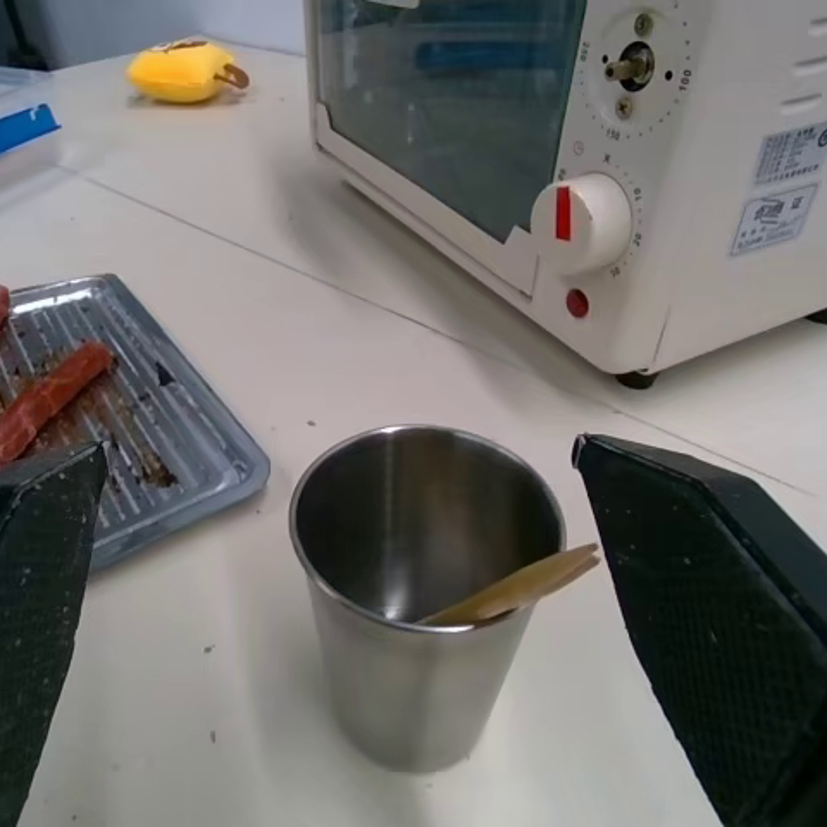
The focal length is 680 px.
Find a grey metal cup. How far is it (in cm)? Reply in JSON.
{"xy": [412, 516], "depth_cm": 19.4}
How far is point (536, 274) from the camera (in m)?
0.313
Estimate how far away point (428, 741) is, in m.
0.177
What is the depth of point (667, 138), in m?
0.231
